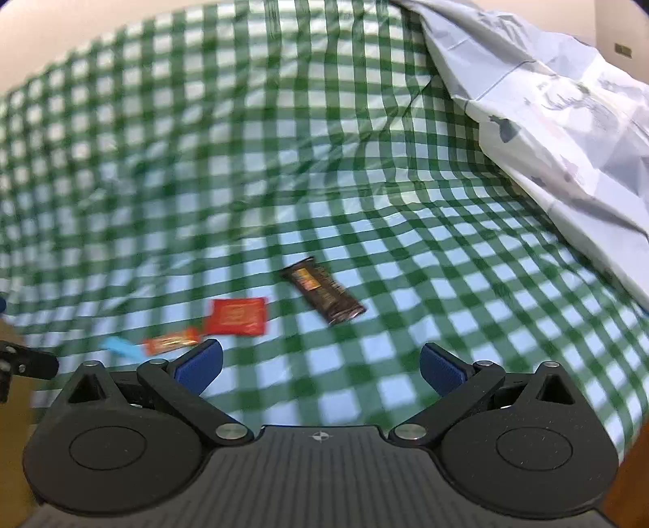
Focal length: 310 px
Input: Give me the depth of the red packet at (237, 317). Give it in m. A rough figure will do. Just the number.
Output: 0.36
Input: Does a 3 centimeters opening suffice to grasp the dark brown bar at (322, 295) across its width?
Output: No
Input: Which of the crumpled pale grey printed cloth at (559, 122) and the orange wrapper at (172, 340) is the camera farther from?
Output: crumpled pale grey printed cloth
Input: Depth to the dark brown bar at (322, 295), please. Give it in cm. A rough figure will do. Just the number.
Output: 36
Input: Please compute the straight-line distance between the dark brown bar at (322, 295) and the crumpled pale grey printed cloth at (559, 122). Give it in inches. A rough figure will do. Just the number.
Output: 26
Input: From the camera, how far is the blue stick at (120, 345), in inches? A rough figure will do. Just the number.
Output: 13
